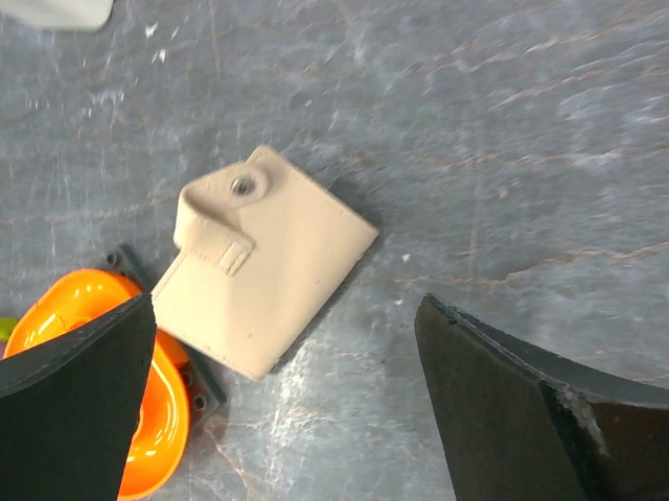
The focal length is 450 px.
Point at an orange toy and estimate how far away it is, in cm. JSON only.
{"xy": [90, 291], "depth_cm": 28.3}
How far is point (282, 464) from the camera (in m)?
0.251
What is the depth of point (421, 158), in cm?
24.1
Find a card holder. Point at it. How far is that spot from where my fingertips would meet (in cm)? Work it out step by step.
Where the fingertips would meet: pixel (284, 302), depth ≈ 15.0 cm
Card holder: pixel (274, 240), depth ≈ 22.4 cm
Ahead = object depth - fingertip depth = 22.4 - 15.0 = 7.4 cm
Right of the fingertips ≈ -0.6 cm
Down from the fingertips ≈ -2.2 cm
Total distance = sqrt(ahead^2 + right^2 + down^2) = sqrt(7.4^2 + (-0.6)^2 + (-2.2)^2) = 7.7 cm
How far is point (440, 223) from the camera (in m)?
0.234
